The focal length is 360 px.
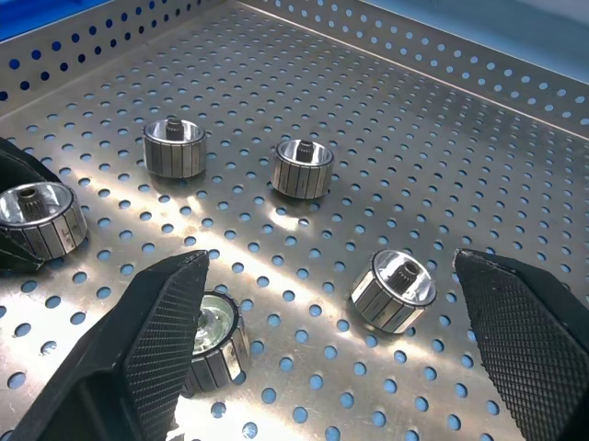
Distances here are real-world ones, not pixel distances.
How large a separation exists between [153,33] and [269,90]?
12.5 centimetres

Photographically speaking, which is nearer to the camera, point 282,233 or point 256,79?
point 282,233

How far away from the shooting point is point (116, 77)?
29.5 cm

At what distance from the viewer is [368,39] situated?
1.289ft

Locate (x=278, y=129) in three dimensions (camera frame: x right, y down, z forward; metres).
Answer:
(-0.007, -0.073, 0.290)

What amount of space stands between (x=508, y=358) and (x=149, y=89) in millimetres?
300

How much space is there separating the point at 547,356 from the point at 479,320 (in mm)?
23

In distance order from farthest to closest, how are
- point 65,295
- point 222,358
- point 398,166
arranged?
point 398,166, point 65,295, point 222,358

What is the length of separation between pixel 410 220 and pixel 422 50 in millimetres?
229

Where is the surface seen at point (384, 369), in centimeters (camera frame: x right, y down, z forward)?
(4.8, 7.4, 17.8)

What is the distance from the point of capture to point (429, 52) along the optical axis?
0.378 meters

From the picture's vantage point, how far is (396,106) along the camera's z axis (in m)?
0.343

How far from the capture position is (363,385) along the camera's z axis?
172 mm

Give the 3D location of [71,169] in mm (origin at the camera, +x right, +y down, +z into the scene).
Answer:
(-137, -32, 229)

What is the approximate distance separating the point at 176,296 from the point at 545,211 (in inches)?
11.96

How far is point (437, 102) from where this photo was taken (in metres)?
0.360

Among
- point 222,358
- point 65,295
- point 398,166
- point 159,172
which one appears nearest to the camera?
point 222,358

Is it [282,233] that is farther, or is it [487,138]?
[487,138]

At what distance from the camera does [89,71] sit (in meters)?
0.293

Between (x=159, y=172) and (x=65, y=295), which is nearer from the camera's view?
(x=65, y=295)

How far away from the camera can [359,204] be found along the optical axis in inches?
9.85

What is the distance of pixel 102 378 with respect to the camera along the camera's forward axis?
0.057 meters

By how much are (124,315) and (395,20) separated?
0.404m
